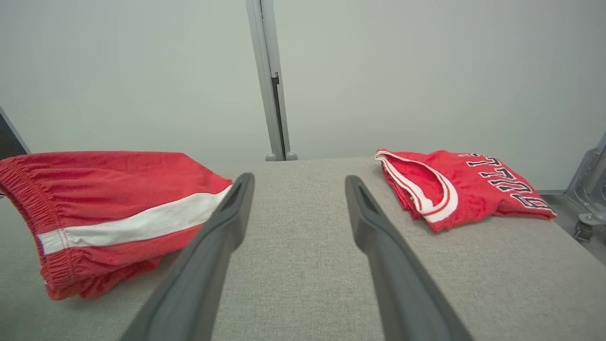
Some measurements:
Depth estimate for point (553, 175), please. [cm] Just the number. 75.2
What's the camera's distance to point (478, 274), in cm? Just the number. 23.4
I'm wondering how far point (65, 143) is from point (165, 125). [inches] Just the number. 17.6
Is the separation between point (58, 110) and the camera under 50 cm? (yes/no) no
